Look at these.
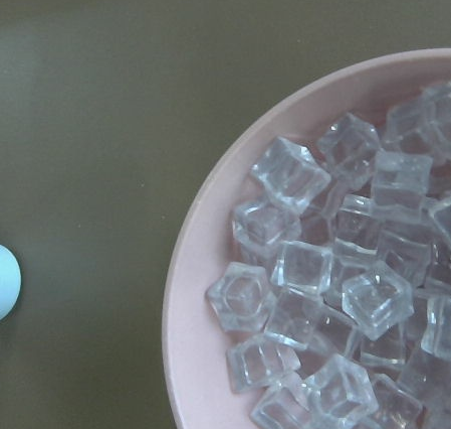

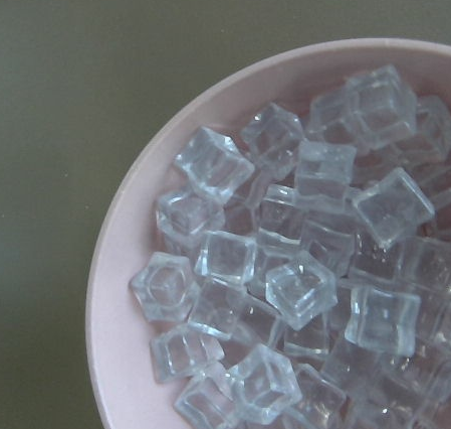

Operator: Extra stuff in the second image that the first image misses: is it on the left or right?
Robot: right
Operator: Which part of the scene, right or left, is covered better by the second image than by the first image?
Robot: right
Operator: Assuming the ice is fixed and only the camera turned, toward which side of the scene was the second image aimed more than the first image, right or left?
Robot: right
